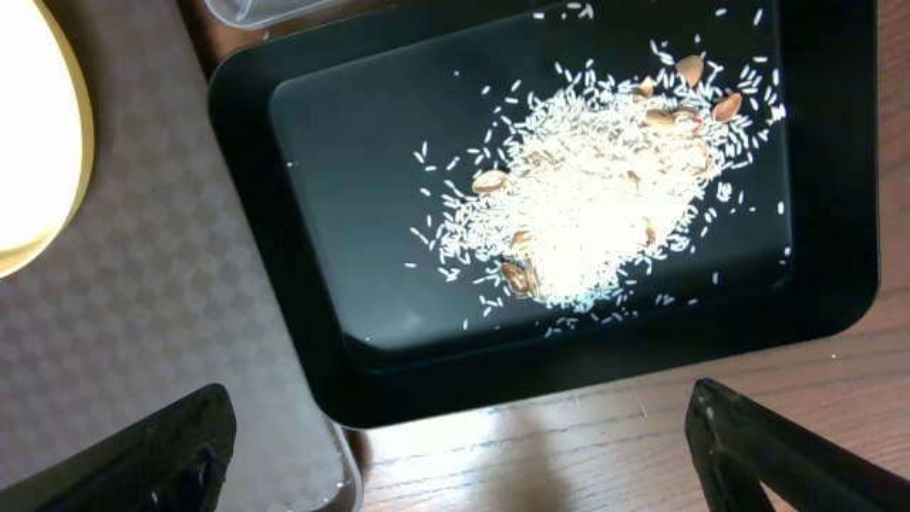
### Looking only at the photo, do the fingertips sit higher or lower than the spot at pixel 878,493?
Higher

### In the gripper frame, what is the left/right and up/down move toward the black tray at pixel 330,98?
Left 6.1 cm, then up 4.6 cm

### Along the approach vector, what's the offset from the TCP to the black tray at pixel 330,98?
17.0 cm

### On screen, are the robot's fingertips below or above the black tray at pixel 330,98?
Below

